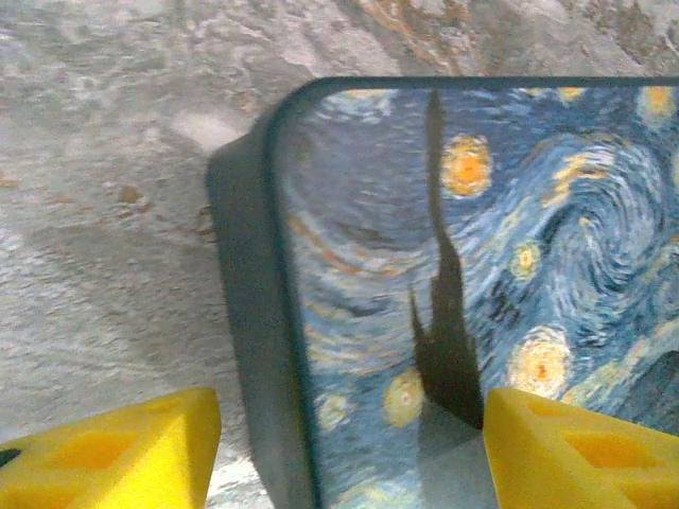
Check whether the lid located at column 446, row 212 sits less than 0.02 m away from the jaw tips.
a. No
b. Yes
a
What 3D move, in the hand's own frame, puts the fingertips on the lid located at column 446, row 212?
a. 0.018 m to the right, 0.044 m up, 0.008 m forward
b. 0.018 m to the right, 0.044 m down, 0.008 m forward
a
